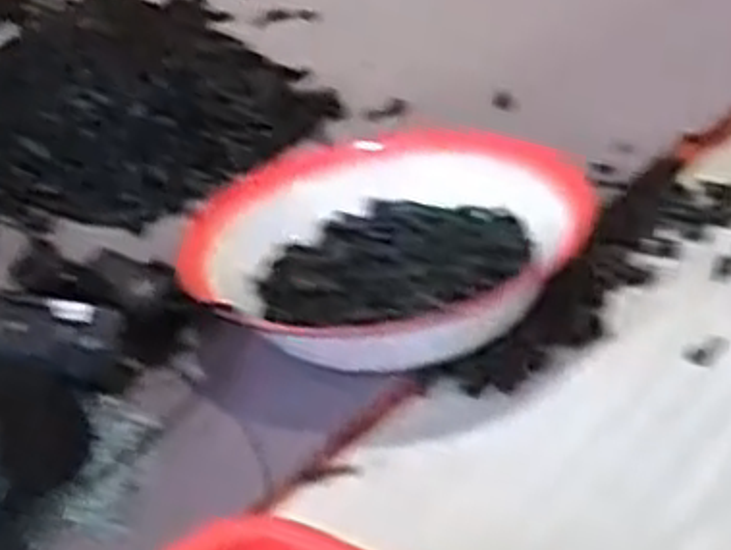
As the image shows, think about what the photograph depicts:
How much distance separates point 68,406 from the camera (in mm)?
706

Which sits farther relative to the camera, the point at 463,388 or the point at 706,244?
the point at 706,244

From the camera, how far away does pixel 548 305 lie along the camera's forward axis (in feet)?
2.508

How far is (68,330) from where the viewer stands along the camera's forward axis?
728 millimetres

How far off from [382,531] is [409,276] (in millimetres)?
209

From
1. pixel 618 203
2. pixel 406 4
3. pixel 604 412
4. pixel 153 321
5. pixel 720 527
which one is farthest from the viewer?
pixel 406 4

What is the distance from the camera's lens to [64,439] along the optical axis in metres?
0.699

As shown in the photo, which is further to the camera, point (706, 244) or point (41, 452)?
point (706, 244)

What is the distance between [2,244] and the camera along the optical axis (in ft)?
2.966

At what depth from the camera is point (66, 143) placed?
3.112 feet

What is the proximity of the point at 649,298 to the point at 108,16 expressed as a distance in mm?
587

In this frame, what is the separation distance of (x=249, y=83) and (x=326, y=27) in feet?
0.839

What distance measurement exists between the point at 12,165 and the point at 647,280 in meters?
0.495

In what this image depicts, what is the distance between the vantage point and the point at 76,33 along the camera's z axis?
3.426 feet

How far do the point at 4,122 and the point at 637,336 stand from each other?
52.0 centimetres

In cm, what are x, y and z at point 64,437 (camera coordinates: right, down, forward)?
(-17.3, 9.3, 70.0)

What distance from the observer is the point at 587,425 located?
679 millimetres

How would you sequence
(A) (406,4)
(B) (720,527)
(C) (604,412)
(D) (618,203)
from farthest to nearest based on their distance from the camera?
(A) (406,4), (D) (618,203), (C) (604,412), (B) (720,527)

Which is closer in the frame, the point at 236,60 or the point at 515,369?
the point at 515,369

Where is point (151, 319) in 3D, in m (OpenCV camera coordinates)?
(-0.133, 0.028, 0.757)

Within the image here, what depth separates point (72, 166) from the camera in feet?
3.107

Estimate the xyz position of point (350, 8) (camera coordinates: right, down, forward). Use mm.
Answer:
(-17, -290, 1311)

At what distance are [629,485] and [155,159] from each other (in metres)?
0.501
